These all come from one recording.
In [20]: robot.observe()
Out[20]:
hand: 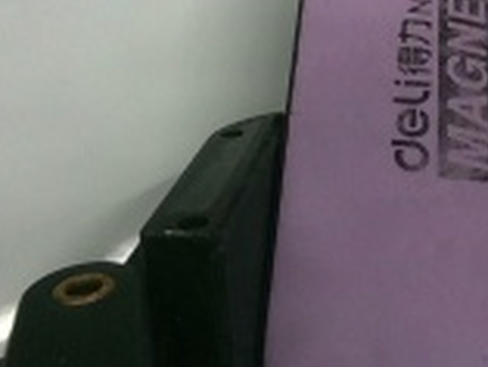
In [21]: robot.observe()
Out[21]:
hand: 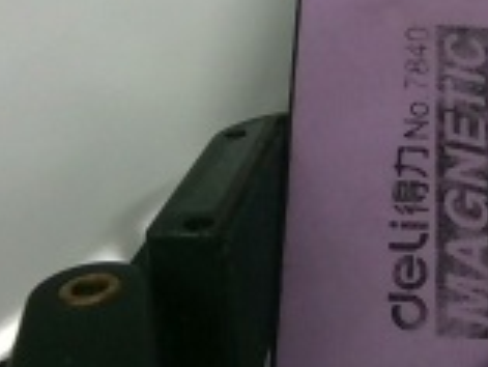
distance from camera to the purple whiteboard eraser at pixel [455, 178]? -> 8.4 cm
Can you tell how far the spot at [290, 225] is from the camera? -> 8.7 cm
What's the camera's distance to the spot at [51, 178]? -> 13.8 cm
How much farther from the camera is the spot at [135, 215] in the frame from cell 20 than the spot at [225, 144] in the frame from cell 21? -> 3.8 cm
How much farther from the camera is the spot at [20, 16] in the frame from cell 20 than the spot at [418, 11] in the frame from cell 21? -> 5.4 cm
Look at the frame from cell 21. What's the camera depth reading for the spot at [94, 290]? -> 7.2 cm
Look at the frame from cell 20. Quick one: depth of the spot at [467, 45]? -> 8.6 cm
